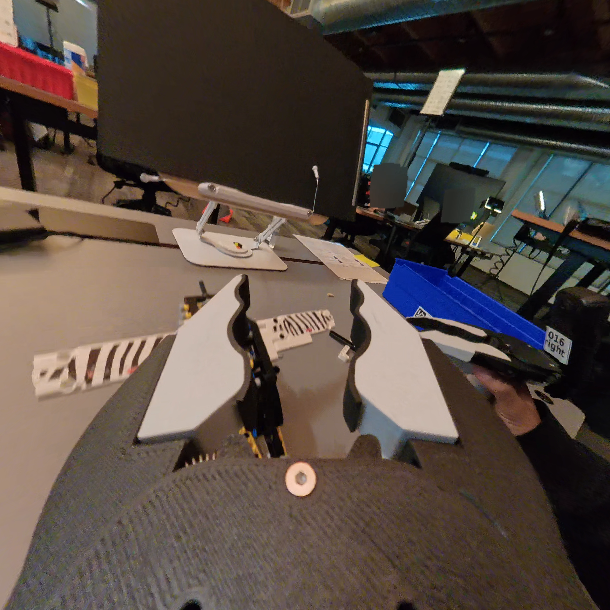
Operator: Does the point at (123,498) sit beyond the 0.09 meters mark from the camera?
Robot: nope
